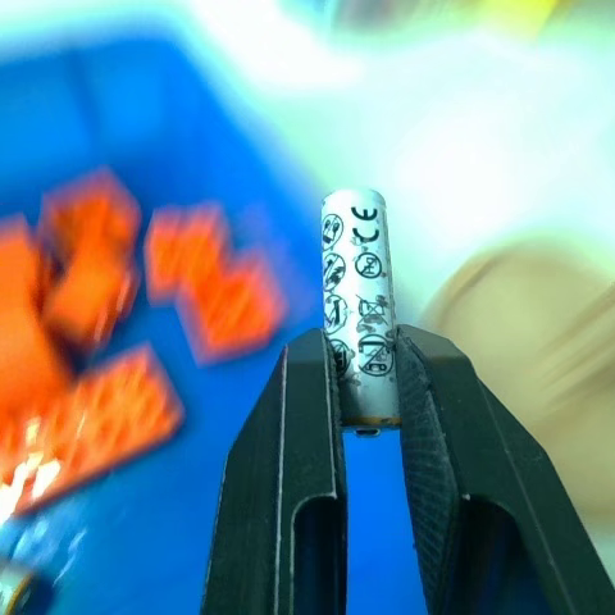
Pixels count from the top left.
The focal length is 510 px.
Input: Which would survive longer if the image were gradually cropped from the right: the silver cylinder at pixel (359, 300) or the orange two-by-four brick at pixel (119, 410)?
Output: The orange two-by-four brick
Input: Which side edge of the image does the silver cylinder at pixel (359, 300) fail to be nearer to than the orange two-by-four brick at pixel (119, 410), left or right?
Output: Left
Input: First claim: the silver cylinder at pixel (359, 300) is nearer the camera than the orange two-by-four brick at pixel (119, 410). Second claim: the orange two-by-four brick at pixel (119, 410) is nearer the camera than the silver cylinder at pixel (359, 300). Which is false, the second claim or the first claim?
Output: The second claim
